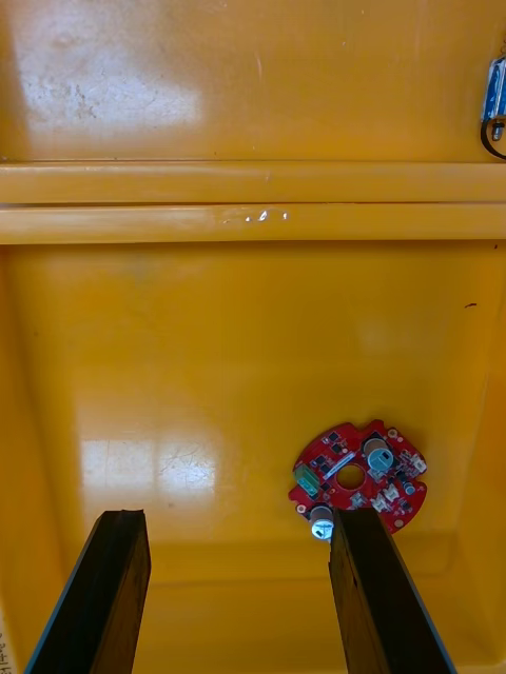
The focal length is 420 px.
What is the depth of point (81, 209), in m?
0.172
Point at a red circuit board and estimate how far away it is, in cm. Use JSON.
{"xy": [358, 491], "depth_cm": 28.6}
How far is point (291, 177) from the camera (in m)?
0.170
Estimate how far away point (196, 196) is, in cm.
17.1
